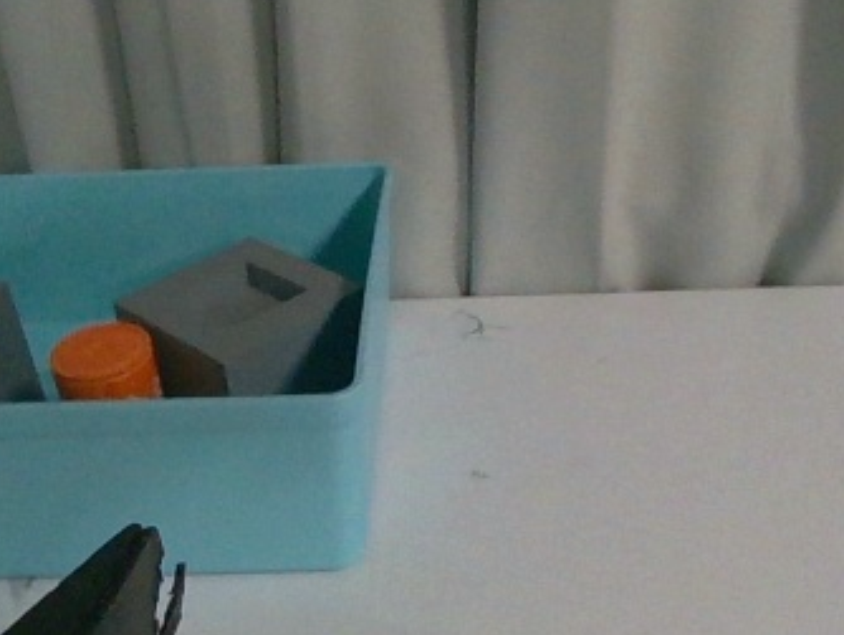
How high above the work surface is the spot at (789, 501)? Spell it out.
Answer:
Zero centimetres.
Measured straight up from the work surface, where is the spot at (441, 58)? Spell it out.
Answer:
Sixteen centimetres.
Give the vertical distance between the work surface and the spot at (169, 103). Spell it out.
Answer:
Fourteen centimetres.
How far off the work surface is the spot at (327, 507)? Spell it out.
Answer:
Four centimetres.
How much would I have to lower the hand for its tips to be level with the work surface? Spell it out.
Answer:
Twenty-seven centimetres.
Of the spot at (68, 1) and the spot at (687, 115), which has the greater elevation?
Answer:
The spot at (68, 1).
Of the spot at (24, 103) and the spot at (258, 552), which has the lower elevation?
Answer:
The spot at (258, 552).
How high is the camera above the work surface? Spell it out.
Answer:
Thirty-four centimetres.
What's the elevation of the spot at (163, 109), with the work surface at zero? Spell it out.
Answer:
Fourteen centimetres.
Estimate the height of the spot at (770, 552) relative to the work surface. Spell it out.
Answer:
Zero centimetres.
